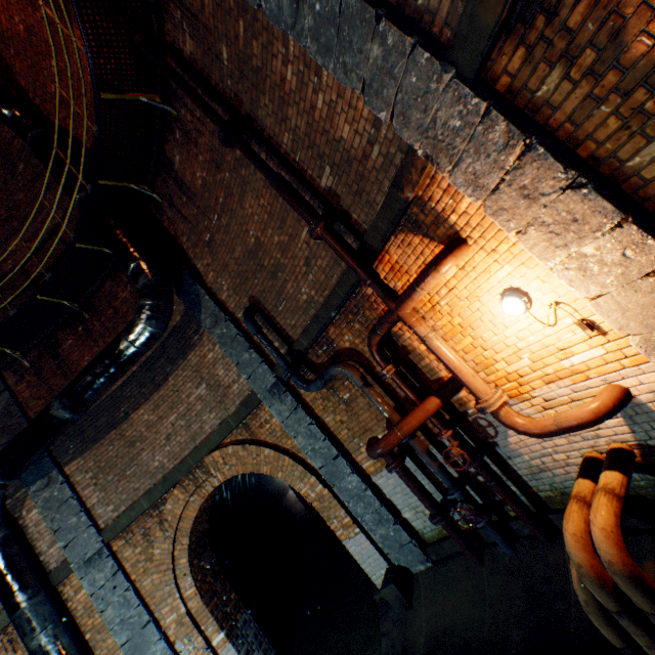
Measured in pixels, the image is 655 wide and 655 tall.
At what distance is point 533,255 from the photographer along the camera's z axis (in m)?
2.72

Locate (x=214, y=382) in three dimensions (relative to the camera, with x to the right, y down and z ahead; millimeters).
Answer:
(-2551, 1235, 7387)

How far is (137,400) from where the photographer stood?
7875 mm

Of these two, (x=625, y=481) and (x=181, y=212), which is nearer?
(x=625, y=481)

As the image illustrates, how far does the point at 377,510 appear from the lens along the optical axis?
597 cm

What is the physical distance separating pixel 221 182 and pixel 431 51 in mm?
4469

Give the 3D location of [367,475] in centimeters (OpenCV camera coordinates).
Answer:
(76, 277, 614)

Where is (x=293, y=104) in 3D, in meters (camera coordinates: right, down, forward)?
(-0.43, -2.76, 4.07)

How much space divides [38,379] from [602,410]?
10977 millimetres

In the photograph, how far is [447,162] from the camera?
280cm

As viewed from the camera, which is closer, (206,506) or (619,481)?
(619,481)

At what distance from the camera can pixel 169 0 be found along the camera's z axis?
15.4 feet

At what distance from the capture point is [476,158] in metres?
2.59

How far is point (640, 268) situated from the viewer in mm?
2197

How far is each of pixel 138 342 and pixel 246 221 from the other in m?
3.06

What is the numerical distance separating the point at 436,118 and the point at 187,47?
456cm

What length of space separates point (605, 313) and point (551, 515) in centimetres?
317

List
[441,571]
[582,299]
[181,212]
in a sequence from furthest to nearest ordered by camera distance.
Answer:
[181,212] > [441,571] > [582,299]

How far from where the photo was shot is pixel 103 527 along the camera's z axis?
7305 millimetres

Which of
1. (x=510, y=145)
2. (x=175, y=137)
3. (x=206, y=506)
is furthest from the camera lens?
(x=206, y=506)

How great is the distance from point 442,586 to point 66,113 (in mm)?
12102

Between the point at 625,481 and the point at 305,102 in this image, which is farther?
the point at 305,102

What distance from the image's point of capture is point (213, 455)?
726 centimetres
